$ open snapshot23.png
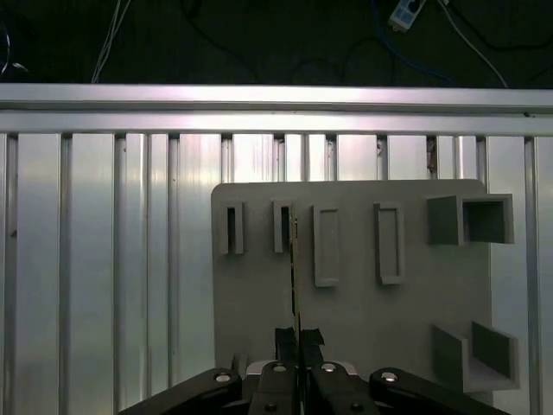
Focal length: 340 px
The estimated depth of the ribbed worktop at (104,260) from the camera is 25.3 centimetres.
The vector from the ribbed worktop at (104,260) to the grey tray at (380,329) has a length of 21.1 centimetres.
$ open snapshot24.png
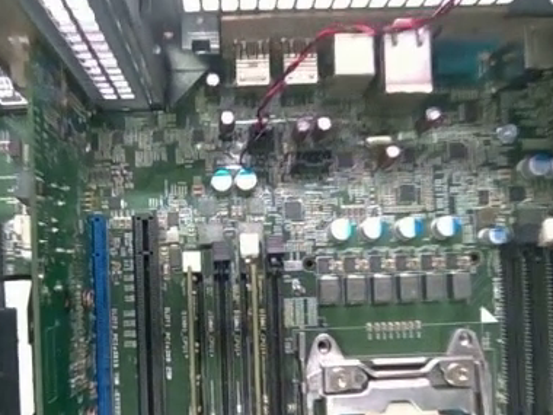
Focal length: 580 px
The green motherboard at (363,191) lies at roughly 23.4 centimetres from the camera.
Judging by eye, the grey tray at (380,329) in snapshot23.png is 25.3 centimetres from the camera.
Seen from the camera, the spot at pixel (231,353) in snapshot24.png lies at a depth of 21.9 centimetres.
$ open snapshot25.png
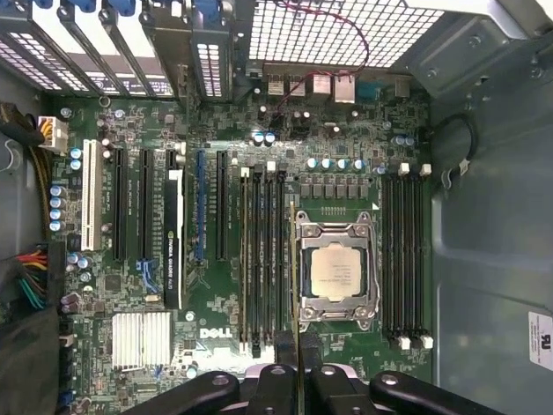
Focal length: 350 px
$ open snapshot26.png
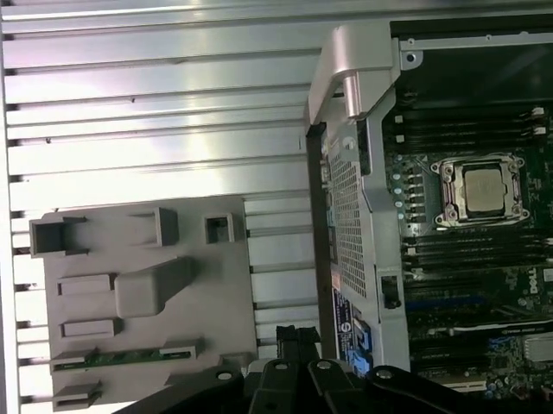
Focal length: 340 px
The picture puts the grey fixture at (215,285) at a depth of 36.6 centimetres.
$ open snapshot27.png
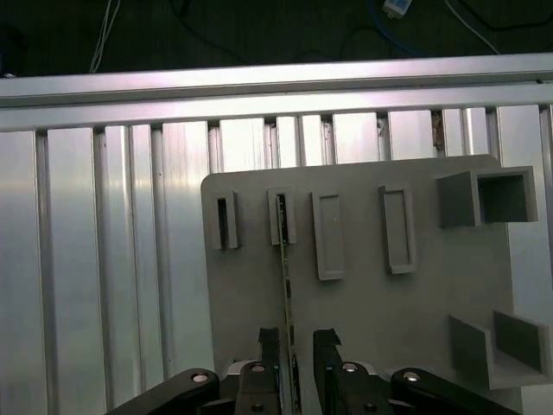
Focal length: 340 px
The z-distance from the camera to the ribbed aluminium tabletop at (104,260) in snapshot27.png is 23.6 centimetres.
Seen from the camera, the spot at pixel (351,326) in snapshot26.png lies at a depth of 35.4 centimetres.
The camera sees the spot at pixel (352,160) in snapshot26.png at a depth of 22.4 centimetres.
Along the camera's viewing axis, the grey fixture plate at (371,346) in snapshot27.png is 23.0 centimetres out.
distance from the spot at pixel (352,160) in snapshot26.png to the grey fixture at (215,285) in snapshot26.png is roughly 21.5 centimetres
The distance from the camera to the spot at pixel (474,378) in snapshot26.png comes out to 34.6 centimetres.
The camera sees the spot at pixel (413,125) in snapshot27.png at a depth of 24.3 centimetres.
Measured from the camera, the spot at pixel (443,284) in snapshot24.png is 22.6 centimetres away.
